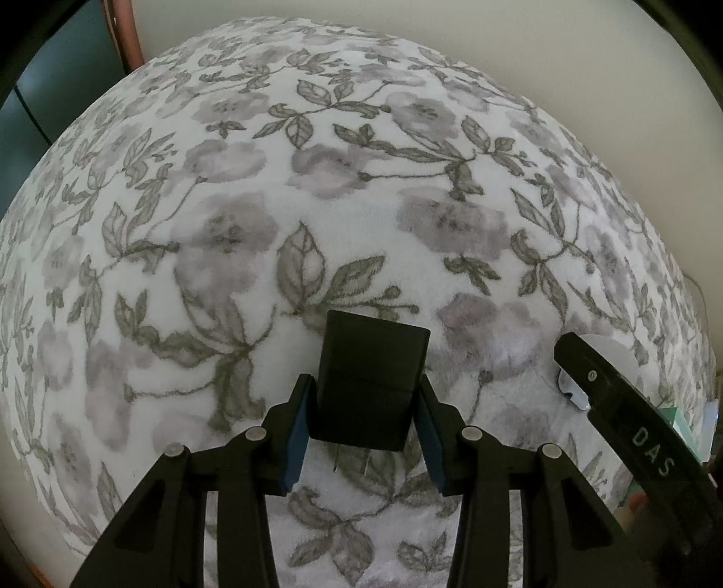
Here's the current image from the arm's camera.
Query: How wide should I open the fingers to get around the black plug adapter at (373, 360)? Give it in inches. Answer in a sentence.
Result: A grasp on the black plug adapter at (373, 360) requires a jaw opening of about 1.5 in.
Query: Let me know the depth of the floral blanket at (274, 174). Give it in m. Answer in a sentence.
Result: Relative to the camera, the floral blanket at (274, 174) sits at a depth of 0.155 m.
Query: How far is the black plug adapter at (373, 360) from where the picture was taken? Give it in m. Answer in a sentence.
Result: Looking through the camera, the black plug adapter at (373, 360) is about 0.103 m away.
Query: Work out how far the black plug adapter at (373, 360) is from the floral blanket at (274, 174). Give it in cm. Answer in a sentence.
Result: A string stretched from the black plug adapter at (373, 360) to the floral blanket at (274, 174) would measure 13.1 cm.
